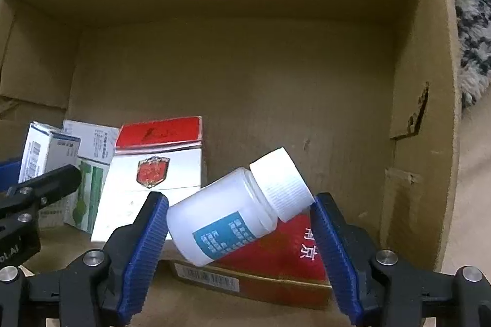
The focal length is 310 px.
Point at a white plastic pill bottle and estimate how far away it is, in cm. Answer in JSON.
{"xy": [239, 209], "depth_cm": 10.9}
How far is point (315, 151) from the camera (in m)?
0.175
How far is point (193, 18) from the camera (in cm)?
20.4
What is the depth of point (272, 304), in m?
0.134
